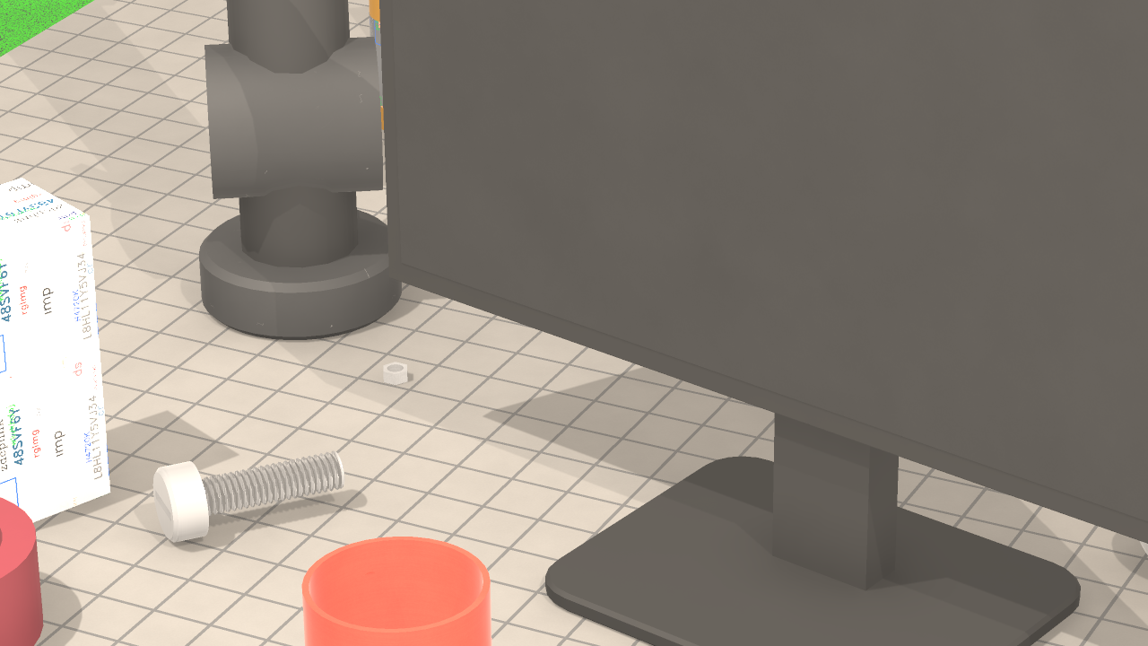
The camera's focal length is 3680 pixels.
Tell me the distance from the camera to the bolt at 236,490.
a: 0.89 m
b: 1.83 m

b

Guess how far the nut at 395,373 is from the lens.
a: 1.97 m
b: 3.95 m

a

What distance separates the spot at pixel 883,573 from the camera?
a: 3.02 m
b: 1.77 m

b

